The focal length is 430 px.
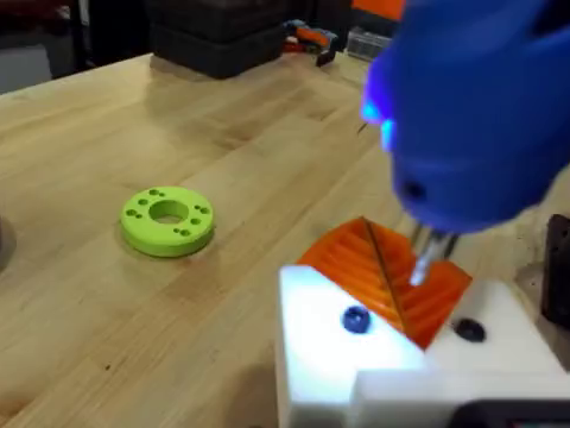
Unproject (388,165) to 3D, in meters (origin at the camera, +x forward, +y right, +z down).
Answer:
(0.609, 0.143, -0.067)

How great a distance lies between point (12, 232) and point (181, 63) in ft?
1.61

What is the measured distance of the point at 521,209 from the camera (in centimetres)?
10.9

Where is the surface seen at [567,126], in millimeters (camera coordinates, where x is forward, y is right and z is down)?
(93, 58, -18)

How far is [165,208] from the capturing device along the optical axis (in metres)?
0.43

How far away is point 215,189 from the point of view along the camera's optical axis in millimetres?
491

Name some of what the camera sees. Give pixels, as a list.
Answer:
- lime-green ring (168, 220)

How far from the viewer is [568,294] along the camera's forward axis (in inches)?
16.86

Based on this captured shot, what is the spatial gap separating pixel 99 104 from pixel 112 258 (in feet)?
1.06

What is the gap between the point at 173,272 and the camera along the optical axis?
0.38 metres

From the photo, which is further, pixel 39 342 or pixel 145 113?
pixel 145 113

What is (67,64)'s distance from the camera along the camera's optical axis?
2644 mm

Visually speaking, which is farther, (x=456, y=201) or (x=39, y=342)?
(x=39, y=342)

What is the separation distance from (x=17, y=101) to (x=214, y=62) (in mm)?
313

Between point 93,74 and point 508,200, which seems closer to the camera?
point 508,200

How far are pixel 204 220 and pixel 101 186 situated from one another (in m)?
0.14

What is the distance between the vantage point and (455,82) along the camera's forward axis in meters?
0.09

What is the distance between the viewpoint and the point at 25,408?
26.4 centimetres
